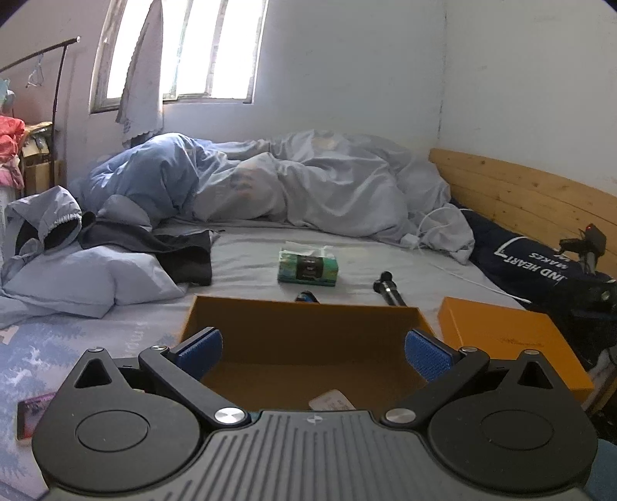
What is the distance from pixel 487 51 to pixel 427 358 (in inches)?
64.50

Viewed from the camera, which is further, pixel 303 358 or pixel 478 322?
pixel 478 322

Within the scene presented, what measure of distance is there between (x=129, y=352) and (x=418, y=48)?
6.130 ft

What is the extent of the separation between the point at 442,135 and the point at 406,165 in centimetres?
53.3

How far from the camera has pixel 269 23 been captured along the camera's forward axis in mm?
1061

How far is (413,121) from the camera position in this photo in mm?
1439

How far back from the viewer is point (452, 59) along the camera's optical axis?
4.073 feet

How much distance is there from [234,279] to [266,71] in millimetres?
1144

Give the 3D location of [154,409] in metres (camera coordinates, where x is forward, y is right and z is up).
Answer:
(0.056, -0.040, -0.035)

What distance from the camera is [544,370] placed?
0.069 meters

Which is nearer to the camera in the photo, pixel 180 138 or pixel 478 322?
pixel 478 322

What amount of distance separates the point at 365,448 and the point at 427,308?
582mm

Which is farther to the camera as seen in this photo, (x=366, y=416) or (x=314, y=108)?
(x=314, y=108)

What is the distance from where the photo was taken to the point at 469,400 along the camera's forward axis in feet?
0.202

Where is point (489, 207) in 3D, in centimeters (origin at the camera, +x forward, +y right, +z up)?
(112.6, 78.1, 25.9)

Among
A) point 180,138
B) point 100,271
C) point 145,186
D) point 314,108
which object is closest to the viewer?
point 100,271

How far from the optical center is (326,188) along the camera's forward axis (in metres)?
0.979

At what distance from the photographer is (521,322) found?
0.465m

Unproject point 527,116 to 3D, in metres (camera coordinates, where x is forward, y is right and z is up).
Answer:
(0.863, 0.898, 0.634)

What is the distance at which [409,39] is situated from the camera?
121.8 cm

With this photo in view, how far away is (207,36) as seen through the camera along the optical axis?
3.495ft

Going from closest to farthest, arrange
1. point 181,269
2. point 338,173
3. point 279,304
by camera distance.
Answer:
point 279,304 < point 181,269 < point 338,173

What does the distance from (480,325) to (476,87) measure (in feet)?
4.432
